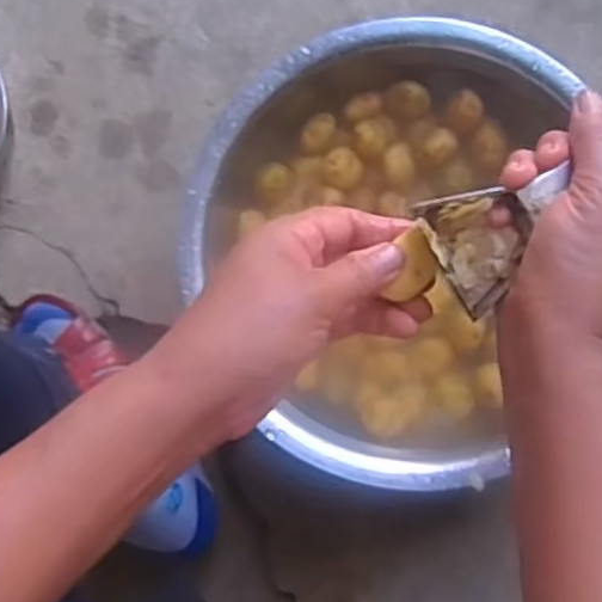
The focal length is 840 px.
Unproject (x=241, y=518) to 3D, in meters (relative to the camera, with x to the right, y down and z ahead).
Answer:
(-0.048, 0.179, 0.702)

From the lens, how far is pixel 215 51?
74.8 centimetres

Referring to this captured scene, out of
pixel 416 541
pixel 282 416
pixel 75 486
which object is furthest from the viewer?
pixel 416 541

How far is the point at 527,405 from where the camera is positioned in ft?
1.206

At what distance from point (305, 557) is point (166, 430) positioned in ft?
1.309

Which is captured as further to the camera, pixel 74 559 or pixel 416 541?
pixel 416 541

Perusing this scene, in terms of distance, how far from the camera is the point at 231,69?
0.744m

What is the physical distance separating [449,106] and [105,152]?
30.4 centimetres

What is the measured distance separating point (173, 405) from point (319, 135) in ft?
1.251

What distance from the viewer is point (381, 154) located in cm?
66.4

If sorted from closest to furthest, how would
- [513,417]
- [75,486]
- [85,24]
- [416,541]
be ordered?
1. [75,486]
2. [513,417]
3. [416,541]
4. [85,24]

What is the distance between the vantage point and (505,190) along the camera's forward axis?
38.2 cm

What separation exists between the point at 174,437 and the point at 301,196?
0.367 meters

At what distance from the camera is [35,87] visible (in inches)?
29.66

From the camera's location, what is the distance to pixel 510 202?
1.278 feet

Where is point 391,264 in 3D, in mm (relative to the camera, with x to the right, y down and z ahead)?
(42, -17, 382)

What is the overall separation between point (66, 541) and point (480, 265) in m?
0.216

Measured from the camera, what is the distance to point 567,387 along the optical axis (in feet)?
1.154

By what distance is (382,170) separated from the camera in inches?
26.37

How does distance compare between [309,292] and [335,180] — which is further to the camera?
[335,180]

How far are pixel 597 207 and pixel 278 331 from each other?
148mm

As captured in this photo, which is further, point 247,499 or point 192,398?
point 247,499

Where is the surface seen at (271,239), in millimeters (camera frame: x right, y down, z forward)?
(-12, -27, 364)
